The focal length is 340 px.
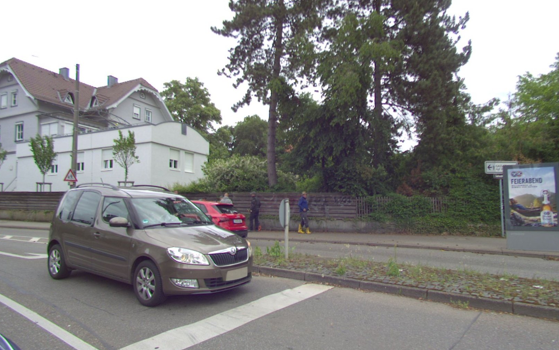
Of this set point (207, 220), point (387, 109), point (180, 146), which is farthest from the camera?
point (180, 146)

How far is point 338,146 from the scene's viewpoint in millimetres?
14550

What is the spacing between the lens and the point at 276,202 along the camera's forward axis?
641 inches

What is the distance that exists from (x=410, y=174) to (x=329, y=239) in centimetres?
656

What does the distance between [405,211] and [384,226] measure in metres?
1.07

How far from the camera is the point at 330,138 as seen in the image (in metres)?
14.7

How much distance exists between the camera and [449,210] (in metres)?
14.7

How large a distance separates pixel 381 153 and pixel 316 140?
158 inches

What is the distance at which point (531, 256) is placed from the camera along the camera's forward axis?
30.9 feet

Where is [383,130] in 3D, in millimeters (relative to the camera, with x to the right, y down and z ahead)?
(4416, -1822, 14582)

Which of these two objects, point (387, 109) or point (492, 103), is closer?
point (492, 103)

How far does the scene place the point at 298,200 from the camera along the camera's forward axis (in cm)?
1506

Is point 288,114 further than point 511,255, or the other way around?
point 288,114

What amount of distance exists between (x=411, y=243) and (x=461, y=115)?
24.9 ft

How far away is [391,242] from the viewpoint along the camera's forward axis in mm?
11801

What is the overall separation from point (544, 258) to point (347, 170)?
7.99m

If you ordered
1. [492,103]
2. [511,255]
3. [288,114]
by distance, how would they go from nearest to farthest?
[511,255], [492,103], [288,114]

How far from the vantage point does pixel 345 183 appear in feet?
50.6

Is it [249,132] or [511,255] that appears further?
[249,132]

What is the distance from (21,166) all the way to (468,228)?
3510 cm

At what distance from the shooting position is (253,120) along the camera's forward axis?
77064 mm

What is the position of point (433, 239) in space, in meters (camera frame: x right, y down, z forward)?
(5.94, 2.40, 13.04)

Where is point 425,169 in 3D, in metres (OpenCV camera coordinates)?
(6.87, -0.22, 16.01)
